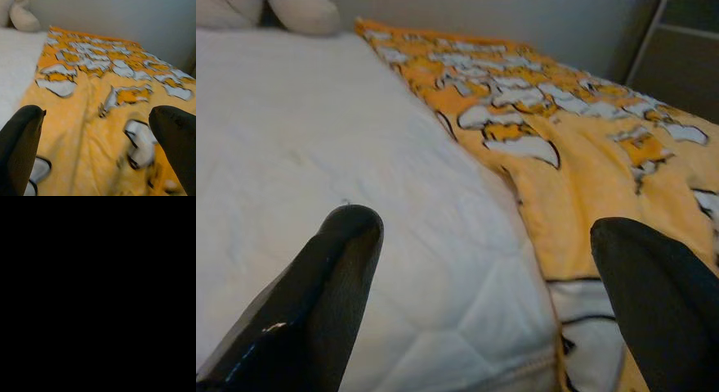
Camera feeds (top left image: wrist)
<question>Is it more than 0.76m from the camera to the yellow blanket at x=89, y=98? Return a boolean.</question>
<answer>false</answer>
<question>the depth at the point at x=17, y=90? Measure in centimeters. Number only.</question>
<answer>47.3</answer>
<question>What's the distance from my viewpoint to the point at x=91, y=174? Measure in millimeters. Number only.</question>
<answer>336</answer>
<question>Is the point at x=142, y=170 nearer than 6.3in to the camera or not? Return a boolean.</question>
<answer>false</answer>
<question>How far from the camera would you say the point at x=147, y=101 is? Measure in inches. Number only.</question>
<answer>21.0</answer>
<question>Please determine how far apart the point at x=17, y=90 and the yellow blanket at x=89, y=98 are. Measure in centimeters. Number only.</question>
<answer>21.7</answer>
